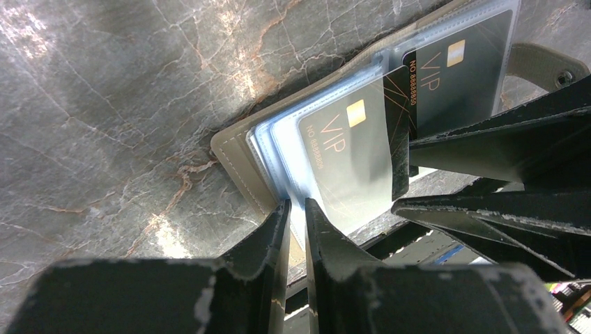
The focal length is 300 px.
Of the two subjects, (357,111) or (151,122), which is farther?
(357,111)

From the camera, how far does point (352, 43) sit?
12.4 centimetres

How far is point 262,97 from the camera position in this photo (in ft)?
0.385

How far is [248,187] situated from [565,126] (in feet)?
0.438

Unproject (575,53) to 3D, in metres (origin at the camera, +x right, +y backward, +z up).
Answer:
(0.201, -0.219, 0.084)

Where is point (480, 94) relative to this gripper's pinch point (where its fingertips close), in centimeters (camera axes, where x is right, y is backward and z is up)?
(10.1, -1.5, 5.9)

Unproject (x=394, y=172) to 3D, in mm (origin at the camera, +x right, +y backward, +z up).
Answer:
(50, -161, -2)

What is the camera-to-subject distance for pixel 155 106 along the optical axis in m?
0.100

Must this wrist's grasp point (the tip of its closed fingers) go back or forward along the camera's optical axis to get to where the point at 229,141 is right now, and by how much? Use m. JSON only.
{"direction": "back", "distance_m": 0.032}

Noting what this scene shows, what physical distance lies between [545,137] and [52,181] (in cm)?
18.9

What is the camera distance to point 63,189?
0.100 m

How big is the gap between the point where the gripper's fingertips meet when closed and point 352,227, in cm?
4.0

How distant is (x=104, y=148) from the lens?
0.099 meters

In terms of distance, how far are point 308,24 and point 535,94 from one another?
20.4 centimetres

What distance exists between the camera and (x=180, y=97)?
102 millimetres

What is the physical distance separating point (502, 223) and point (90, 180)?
0.159m

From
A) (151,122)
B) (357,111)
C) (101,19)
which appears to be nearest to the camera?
(101,19)

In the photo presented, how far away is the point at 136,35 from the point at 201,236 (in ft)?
0.287

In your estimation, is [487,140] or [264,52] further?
[487,140]

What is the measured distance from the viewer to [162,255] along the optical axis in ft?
0.441

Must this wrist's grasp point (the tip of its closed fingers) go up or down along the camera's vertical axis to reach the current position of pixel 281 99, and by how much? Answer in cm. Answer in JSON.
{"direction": "up", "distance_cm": 4.6}

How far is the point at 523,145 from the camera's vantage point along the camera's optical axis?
5.34 inches

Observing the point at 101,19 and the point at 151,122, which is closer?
the point at 101,19

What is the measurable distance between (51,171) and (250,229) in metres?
0.084

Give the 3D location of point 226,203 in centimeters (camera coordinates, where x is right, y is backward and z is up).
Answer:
(-3.4, -13.6, -1.6)

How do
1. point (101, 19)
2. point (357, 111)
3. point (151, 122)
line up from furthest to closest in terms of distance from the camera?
point (357, 111), point (151, 122), point (101, 19)

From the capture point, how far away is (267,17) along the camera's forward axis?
4.04 inches
